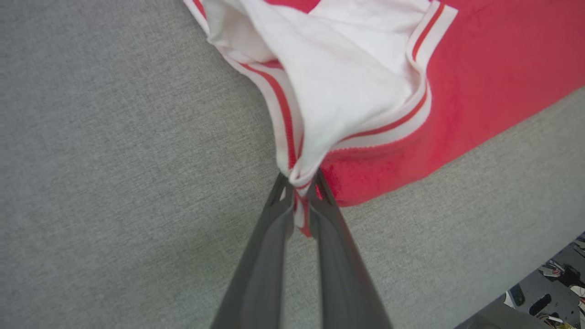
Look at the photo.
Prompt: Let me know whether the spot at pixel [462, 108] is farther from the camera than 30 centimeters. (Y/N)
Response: N

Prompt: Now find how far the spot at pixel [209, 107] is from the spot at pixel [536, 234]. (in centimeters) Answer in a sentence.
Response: A string stretched from the spot at pixel [536, 234] to the spot at pixel [209, 107] would measure 26 centimeters.

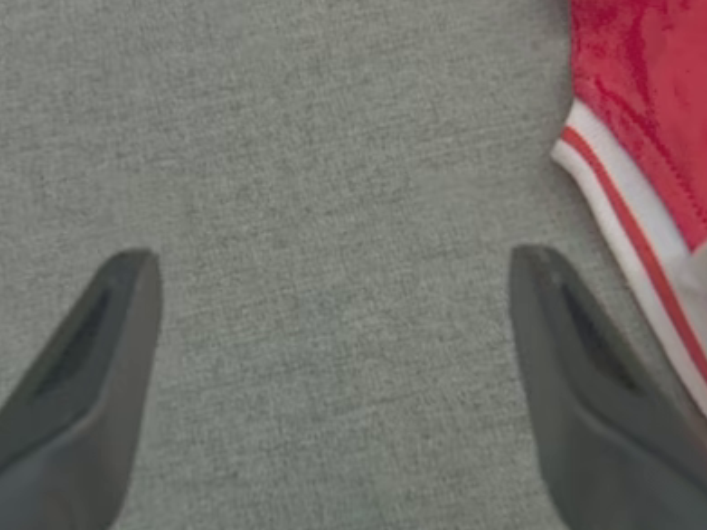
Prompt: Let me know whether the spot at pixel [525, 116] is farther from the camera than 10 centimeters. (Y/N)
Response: Y

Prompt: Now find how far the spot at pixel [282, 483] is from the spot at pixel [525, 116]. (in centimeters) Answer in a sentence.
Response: A string stretched from the spot at pixel [525, 116] to the spot at pixel [282, 483] would measure 10 centimeters.

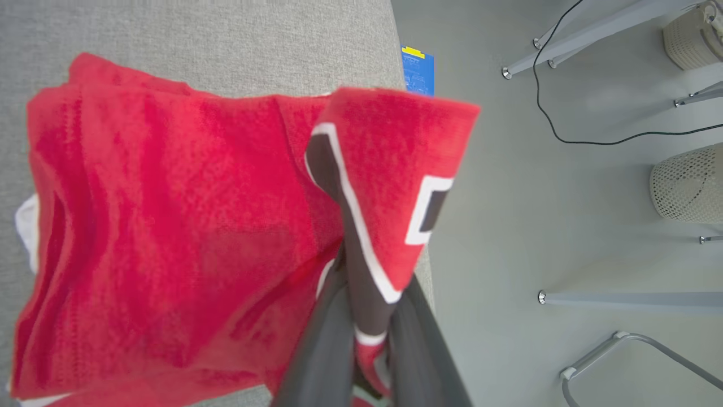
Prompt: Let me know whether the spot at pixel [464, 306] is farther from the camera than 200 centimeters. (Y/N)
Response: N

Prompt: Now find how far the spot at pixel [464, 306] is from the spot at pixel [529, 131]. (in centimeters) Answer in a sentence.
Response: A string stretched from the spot at pixel [529, 131] to the spot at pixel [464, 306] would measure 69 centimeters.

